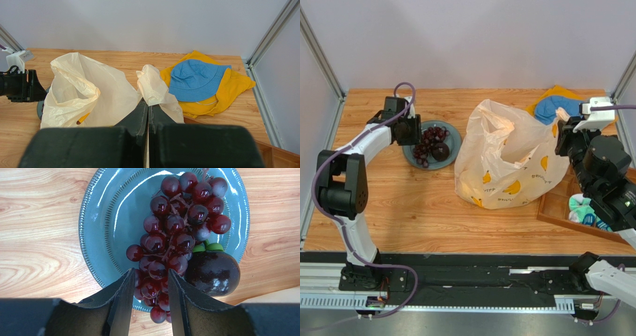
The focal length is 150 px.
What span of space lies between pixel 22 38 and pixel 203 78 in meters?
0.911

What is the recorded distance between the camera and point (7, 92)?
16.22 inches

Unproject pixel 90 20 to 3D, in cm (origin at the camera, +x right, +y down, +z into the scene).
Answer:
(-24.5, -27.1, 64.0)

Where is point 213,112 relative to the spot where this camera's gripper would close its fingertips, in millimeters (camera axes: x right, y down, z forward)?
(226, 83, 371)

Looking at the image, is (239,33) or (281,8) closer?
(281,8)

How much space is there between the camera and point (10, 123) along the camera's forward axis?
556 millimetres

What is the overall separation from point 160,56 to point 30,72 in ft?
1.656

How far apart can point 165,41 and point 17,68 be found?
54.0cm

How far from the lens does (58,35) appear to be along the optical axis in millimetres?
727

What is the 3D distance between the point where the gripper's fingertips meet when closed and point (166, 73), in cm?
49.9

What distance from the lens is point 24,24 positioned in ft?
2.289

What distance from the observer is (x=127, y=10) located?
0.587 m

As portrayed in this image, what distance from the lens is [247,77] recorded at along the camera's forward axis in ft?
1.943

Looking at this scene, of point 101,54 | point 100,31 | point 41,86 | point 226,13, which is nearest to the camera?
point 41,86

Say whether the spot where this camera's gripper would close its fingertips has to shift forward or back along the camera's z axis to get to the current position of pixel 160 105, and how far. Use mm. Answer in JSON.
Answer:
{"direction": "back", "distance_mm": 31}

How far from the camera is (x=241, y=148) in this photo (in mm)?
31

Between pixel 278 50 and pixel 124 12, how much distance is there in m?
0.598

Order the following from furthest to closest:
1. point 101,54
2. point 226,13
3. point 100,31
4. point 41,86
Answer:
point 101,54
point 100,31
point 226,13
point 41,86

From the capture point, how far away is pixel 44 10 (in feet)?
2.068

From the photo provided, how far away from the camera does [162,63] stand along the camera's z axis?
69.3cm

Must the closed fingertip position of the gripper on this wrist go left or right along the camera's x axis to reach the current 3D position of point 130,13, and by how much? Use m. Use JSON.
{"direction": "left", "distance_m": 0.067}

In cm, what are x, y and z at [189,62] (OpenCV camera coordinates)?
(17.9, -9.0, 64.6)

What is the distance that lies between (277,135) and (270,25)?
0.401m

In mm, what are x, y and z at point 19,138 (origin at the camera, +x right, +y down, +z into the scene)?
(-445, 193, 518)

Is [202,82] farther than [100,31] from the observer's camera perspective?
No

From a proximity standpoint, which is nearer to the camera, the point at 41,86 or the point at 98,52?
the point at 41,86

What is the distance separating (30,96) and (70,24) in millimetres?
377
